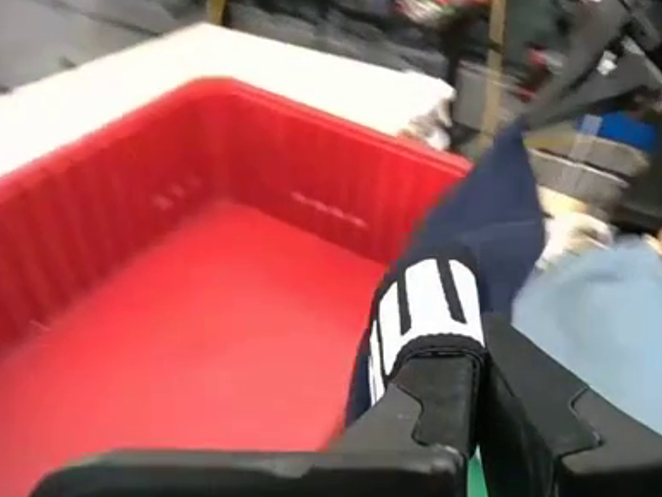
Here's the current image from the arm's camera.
<question>Looking at this photo, is the spot at (263,349) farther from the camera than the spot at (410,368)?</question>
<answer>Yes.</answer>
<question>Looking at this photo, is the bin at (71,308) farther from the camera than the spot at (30,193)?</question>
<answer>Yes.</answer>
<question>Looking at this photo, is the grey-blue garment at (638,343) farther from the camera than the spot at (386,423)?</question>
<answer>Yes.</answer>
<question>Looking at this photo, is the spot at (81,447) farther from the camera than the spot at (110,179)?</question>
<answer>No.</answer>
<question>distance camera the spot at (251,322)
A rough figure will do.</question>
<answer>71 cm.</answer>
<question>distance from the grey-blue garment at (638,343) to the spot at (251,322)? A rough figure will do.</question>
<answer>46 cm.</answer>
